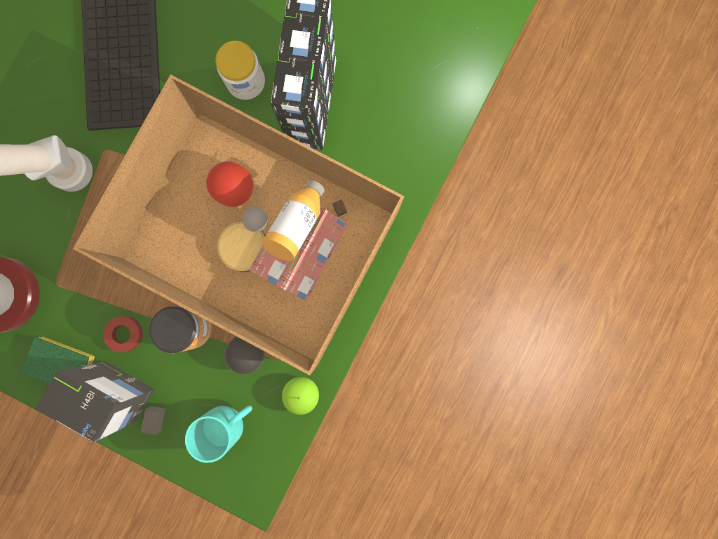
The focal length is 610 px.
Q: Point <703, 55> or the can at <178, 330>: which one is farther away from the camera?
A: Point <703, 55>.
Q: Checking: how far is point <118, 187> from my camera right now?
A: 37.0 in.
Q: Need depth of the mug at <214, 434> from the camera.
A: 41.6 in.
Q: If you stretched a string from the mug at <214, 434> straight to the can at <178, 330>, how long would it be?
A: 8.5 in.
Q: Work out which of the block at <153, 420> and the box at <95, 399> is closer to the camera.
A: The box.
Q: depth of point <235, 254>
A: 41.0 in.
